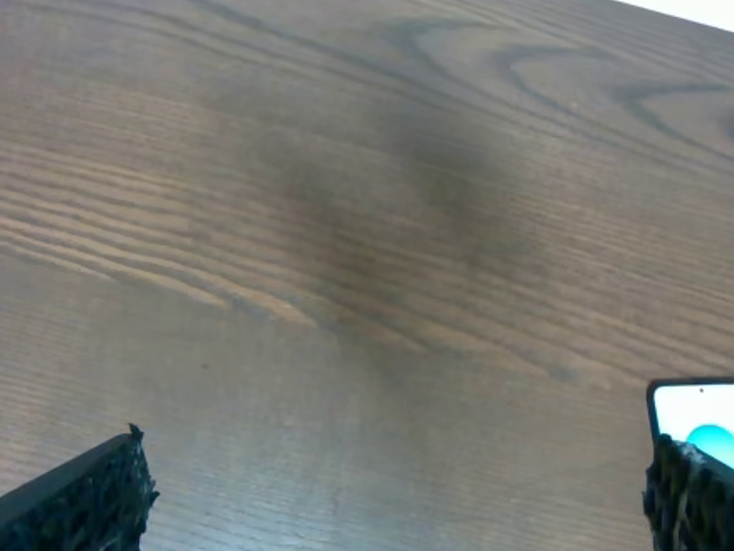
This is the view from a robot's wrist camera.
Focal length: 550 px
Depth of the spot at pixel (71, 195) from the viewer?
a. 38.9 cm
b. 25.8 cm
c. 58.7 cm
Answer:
a.
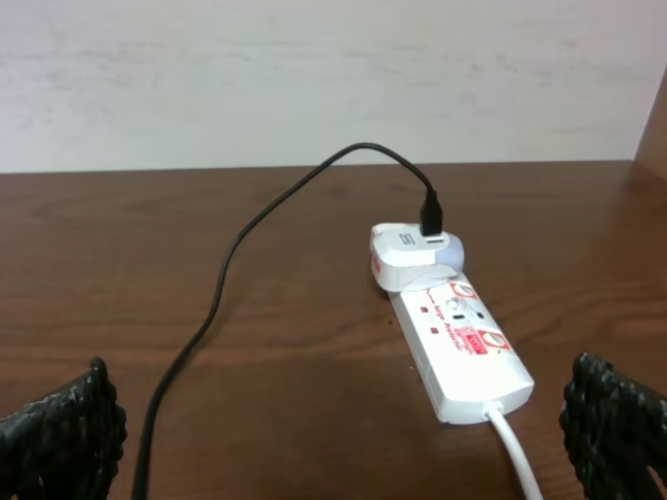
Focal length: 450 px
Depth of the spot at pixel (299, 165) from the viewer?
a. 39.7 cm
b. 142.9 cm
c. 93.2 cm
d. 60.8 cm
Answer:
d.
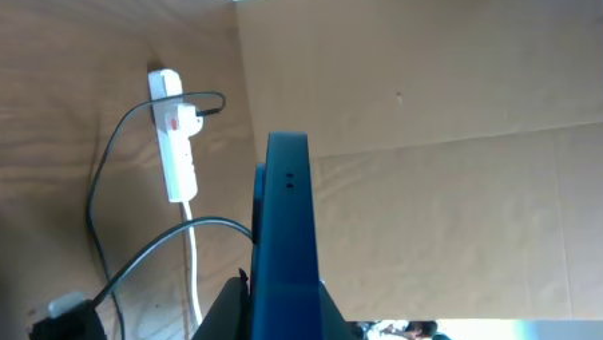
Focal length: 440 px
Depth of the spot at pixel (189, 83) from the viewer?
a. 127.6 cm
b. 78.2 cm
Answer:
b.
